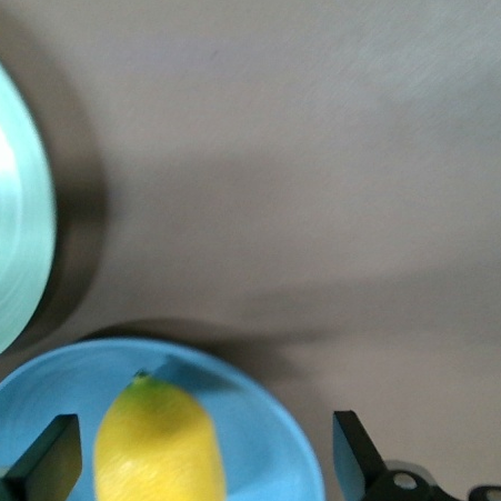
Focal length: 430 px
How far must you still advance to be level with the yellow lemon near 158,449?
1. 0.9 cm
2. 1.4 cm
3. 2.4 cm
3.
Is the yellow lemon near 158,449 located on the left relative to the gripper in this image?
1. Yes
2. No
1.
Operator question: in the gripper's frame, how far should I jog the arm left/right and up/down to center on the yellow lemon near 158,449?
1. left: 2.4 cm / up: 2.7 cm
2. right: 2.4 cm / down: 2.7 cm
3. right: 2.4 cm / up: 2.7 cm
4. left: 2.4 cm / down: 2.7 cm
4.
